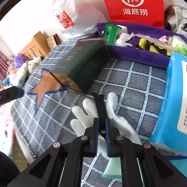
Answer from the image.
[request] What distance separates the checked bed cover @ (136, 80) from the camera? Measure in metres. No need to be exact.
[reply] Somewhere near 0.16 metres.
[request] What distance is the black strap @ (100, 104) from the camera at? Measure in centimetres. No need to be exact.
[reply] Approximately 14 centimetres.
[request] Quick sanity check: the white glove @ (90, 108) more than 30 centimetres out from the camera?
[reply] No.
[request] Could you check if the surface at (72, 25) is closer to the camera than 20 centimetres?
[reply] No.
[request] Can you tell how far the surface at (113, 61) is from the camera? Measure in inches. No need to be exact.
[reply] Roughly 8 inches from the viewpoint.
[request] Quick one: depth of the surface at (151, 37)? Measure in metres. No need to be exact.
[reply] Depth: 0.21 metres.
